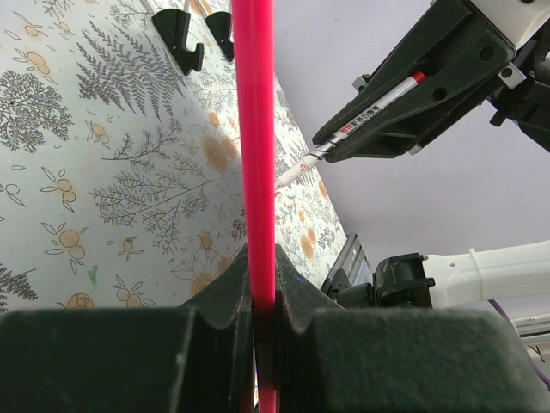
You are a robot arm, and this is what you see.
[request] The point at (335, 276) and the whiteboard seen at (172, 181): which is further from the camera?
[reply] the point at (335, 276)
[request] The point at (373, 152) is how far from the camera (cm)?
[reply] approx. 25.4 cm
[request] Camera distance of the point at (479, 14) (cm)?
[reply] approx. 20.9 cm
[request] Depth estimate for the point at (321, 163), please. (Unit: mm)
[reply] approx. 778 mm
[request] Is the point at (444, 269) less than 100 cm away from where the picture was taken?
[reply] yes
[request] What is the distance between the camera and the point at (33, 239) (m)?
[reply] approx. 0.193 m
